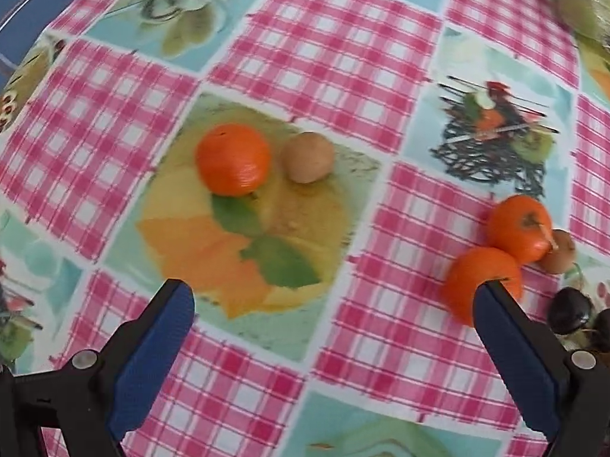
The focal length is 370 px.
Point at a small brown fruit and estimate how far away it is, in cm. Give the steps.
Location: (307, 157)
Endpoints: (281, 157), (334, 157)
Span in pixels = 334 − 281 = 53 px
True span ≈ 2.6 cm
Depth = focal length × true span ÷ span in pixels = 370 × 2.6 ÷ 53 = 18.2 cm
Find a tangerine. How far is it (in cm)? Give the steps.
Location: (231, 157)
Endpoints: (195, 160), (270, 160)
Span in pixels = 270 − 195 = 75 px
True span ≈ 3.6 cm
Depth = focal length × true span ÷ span in pixels = 370 × 3.6 ÷ 75 = 17.8 cm
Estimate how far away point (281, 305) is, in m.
0.17
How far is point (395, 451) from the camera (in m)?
0.14
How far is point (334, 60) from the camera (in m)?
0.22
